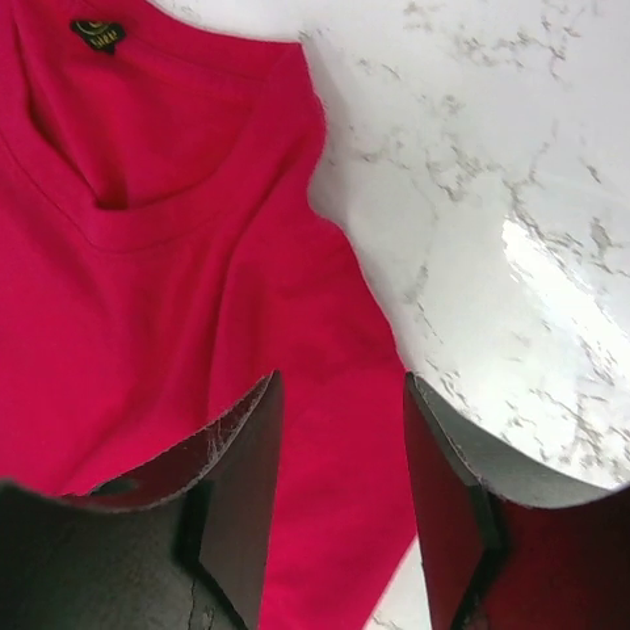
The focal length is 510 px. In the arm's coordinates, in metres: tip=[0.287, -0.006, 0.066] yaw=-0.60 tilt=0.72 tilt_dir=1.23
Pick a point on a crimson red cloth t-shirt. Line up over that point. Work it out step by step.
Crimson red cloth t-shirt: pixel (135, 261)
Going straight down, the gripper lands at: (374, 345)
Error right in the image ≈ -0.099 m
Error up in the image ≈ 0.033 m
Image right, in the arm's axes = (cos(yaw), sin(yaw)) = (cos(-0.60), sin(-0.60)) = (0.825, -0.565)
Image up, in the arm's axes = (-sin(yaw), cos(yaw)) = (0.565, 0.825)
Move = error right × image right + error up × image up = -0.099 × (0.825, -0.565) + 0.033 × (0.565, 0.825) = (-0.063, 0.083) m
Goal = tip + move = (0.287, -0.006) + (-0.063, 0.083) = (0.224, 0.077) m
Distance to move = √((-0.063)² + 0.083²) = 0.104 m
Lined up before moving (within 0.02 m)? 0.104 ≥ 0.02, so no
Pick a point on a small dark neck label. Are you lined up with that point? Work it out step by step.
Small dark neck label: pixel (101, 36)
Going straight down, the gripper lands at: (374, 345)
Error right in the image ≈ -0.101 m
Error up in the image ≈ 0.118 m
Image right, in the arm's axes = (cos(yaw), sin(yaw)) = (cos(-0.60), sin(-0.60)) = (0.825, -0.565)
Image up, in the arm's axes = (-sin(yaw), cos(yaw)) = (0.565, 0.825)
Move = error right × image right + error up × image up = -0.101 × (0.825, -0.565) + 0.118 × (0.565, 0.825) = (-0.017, 0.154) m
Goal = tip + move = (0.287, -0.006) + (-0.017, 0.154) = (0.270, 0.148) m
Distance to move = √((-0.017)² + 0.154²) = 0.155 m
Lined up (within 0.02 m)? 0.155 ≥ 0.02, so no
